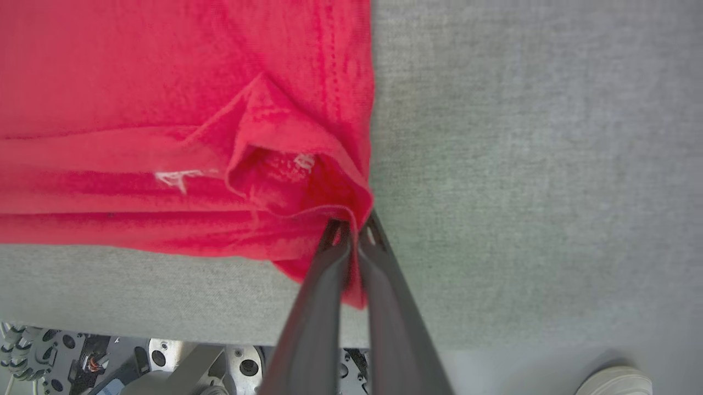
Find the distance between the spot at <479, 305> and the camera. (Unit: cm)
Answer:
Around 11.5cm
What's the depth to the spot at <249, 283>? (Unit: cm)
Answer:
Around 12.4cm
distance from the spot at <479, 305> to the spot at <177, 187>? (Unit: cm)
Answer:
Around 13.6cm
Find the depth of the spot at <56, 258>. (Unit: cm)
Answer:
Around 13.0cm
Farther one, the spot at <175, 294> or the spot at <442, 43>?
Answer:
The spot at <175, 294>
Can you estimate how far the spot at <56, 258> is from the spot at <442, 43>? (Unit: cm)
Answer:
Around 20.2cm
